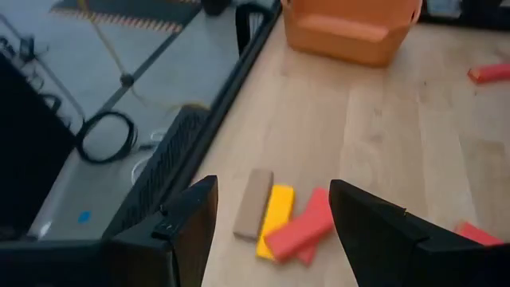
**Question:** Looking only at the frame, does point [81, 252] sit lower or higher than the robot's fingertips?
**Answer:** Lower.

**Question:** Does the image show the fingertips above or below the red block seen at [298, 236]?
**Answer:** Above.

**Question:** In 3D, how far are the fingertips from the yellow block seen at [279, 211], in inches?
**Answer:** About 6.1 in.

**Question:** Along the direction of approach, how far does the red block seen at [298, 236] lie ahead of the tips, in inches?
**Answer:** About 3.5 in.

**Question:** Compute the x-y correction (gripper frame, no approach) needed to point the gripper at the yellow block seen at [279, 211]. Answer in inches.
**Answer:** Right 0.4 in and down 3.7 in.

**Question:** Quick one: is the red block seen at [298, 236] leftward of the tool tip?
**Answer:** No.

